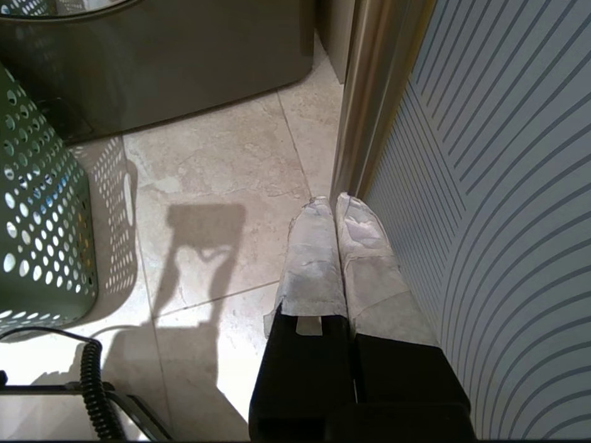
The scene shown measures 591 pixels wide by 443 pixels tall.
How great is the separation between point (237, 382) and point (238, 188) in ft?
1.13

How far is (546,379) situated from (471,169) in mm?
139

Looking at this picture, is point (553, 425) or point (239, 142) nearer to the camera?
point (553, 425)

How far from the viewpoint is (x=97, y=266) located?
0.73 metres

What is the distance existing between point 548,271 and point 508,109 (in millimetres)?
92

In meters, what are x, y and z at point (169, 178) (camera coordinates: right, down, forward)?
(-0.243, -0.083, 0.781)

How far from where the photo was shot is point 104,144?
0.81m

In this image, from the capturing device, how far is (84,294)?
650mm

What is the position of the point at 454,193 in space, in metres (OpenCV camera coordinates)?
(0.119, -0.021, 0.301)

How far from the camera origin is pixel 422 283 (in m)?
0.43

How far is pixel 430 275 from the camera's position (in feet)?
1.30

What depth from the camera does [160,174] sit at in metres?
0.79

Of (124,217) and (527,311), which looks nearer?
(527,311)

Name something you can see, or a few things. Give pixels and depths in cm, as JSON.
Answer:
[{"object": "striped panel", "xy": [556, 186], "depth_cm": 19.8}]

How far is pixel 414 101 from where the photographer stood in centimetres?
33.5

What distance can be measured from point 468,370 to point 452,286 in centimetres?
7.7

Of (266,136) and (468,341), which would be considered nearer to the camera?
(468,341)

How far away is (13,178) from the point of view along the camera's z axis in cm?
50.5
